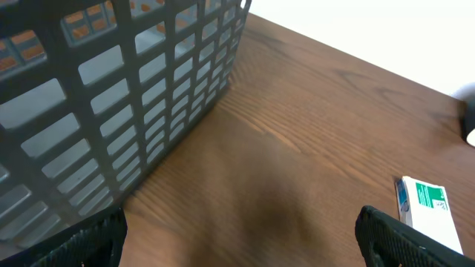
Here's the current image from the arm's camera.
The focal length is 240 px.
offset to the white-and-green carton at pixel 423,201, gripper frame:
right by 23.3 cm, down by 13.7 cm, forward by 16.3 cm
